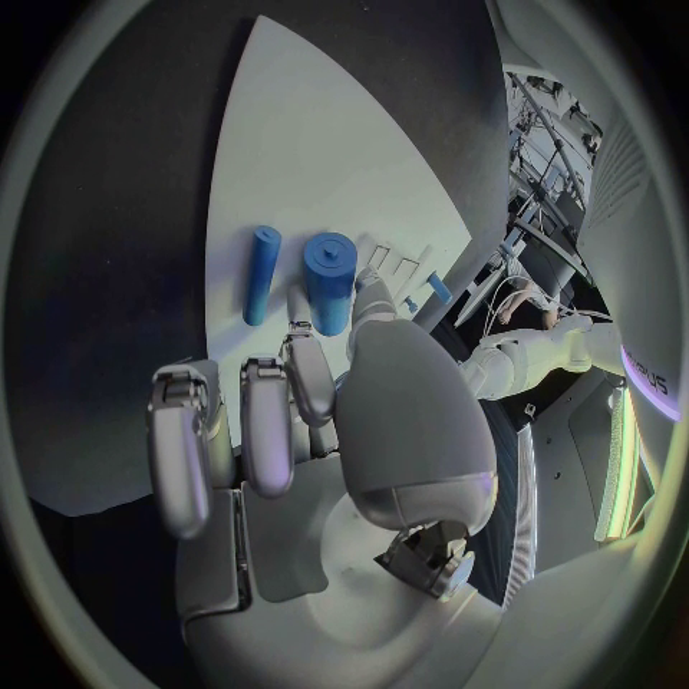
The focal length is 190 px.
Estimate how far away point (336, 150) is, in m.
0.084
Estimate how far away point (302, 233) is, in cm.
11.0
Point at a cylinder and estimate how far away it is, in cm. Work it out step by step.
Location: (329, 257)
Edge pixels: (306, 284), (352, 284)
Size in the image = 352 - 306 = 46 px
True size: about 2.8 cm
Depth = focal length * true size / size in the image = 190 * 2.8 / 46 = 11.6 cm
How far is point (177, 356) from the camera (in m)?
0.108
